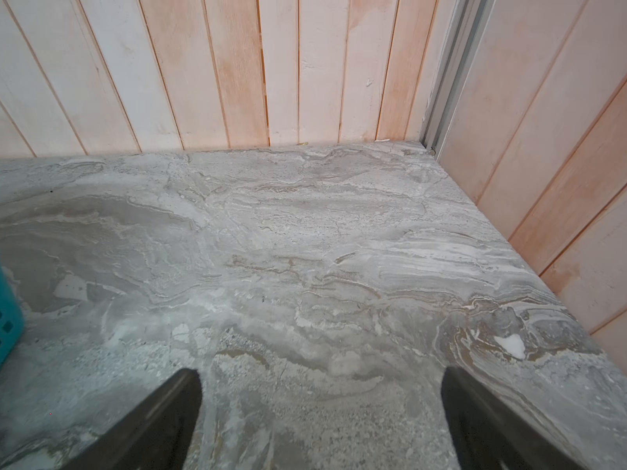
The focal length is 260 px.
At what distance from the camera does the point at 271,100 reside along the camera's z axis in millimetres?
390

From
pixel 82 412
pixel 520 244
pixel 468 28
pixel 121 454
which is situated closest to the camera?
pixel 121 454

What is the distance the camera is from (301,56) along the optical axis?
1.198ft

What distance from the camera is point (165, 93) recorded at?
37.4cm

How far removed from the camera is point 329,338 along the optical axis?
0.200 m

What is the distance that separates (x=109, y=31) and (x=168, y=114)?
0.100 m

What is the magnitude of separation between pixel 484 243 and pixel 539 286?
2.33 inches

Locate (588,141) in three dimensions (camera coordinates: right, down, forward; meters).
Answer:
(0.251, -0.079, 0.226)

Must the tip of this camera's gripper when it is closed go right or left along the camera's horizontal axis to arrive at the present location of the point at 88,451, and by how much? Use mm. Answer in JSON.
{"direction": "left", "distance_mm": 56}

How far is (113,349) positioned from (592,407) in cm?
33.1

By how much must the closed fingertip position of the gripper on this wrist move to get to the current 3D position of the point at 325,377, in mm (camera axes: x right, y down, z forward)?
(3, 42, 86)

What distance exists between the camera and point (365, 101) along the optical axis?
41.4 cm

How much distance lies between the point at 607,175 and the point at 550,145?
0.206ft

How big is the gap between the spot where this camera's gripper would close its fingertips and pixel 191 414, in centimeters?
4.9

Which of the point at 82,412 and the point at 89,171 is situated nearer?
the point at 82,412

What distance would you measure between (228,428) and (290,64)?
0.392m

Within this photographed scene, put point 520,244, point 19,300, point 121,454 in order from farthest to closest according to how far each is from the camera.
point 520,244 → point 19,300 → point 121,454

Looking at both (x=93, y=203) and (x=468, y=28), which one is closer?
(x=93, y=203)

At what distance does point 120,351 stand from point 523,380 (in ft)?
0.938

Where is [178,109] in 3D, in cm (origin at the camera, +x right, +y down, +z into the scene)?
(-19.2, -16.9, 38.6)

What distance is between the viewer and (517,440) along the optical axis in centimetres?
6.1

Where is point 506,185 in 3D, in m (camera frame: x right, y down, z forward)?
(0.241, -0.057, 0.317)

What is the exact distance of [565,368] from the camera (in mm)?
184

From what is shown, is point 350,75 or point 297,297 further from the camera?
point 350,75

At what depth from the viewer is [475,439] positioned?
78 mm

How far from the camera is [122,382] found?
181mm

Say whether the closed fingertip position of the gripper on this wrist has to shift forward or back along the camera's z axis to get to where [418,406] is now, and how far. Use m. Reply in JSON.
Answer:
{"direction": "forward", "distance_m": 0.073}
